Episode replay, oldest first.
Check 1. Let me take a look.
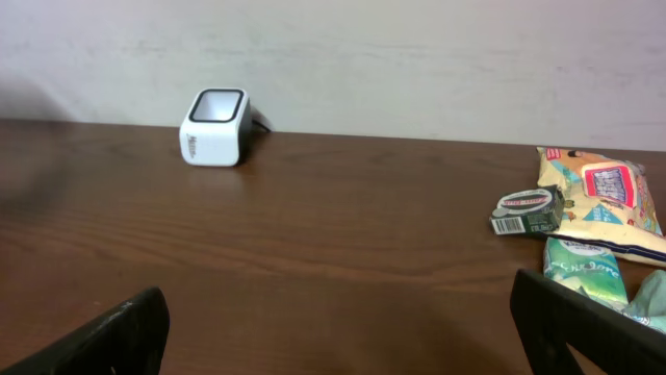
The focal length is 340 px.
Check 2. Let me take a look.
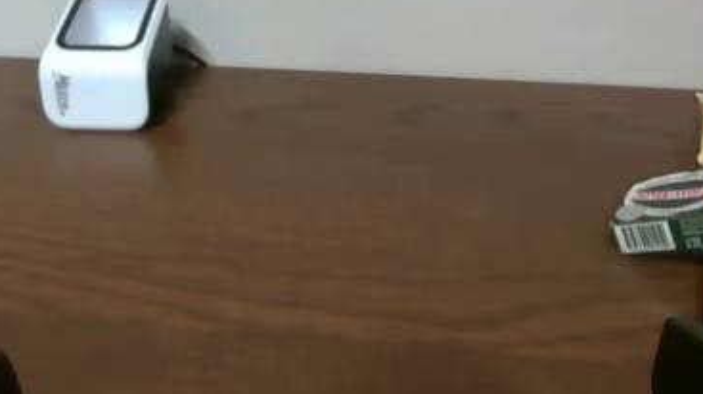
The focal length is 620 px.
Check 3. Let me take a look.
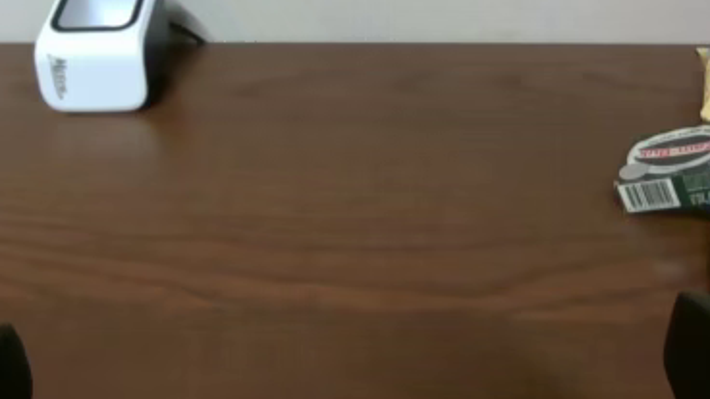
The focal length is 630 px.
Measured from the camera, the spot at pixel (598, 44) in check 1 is 0.48 meters away.
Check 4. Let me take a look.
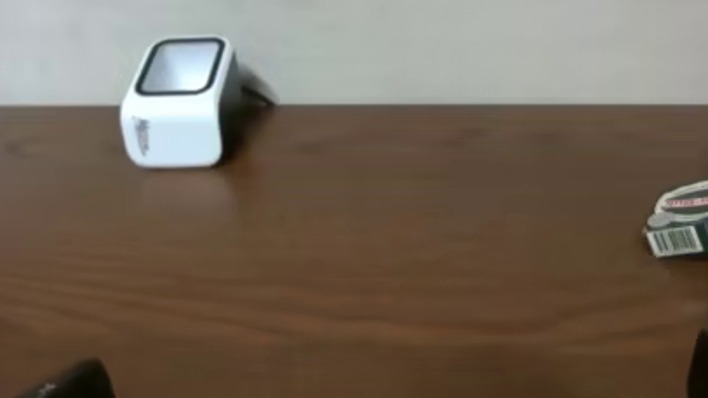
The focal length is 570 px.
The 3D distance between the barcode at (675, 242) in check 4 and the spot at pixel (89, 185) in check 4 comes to 0.46 meters.
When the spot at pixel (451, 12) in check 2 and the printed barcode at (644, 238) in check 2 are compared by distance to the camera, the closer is the printed barcode at (644, 238) in check 2.
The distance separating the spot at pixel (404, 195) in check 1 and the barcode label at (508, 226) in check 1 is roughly 0.13 meters.
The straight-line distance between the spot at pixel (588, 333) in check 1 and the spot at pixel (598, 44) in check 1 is 0.58 meters.
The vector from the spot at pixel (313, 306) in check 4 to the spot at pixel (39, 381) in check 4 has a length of 0.16 meters.
